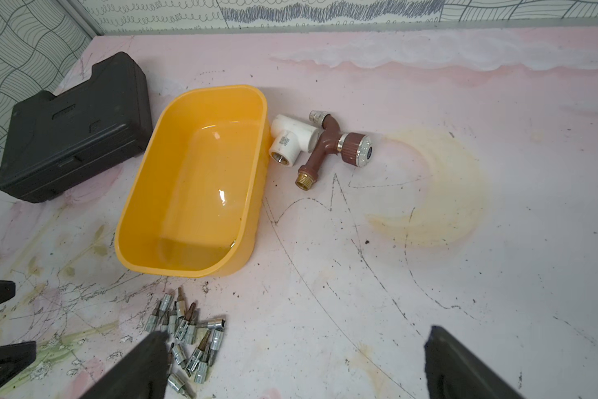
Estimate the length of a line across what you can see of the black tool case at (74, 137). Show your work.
True span ≈ 16.1 cm
Opposite edges: (52, 94), (94, 175)
Span in pixels = √((94 − 52)² + (175 − 94)²) = 91 px
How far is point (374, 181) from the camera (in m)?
0.348
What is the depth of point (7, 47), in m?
0.564
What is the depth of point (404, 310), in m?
0.280
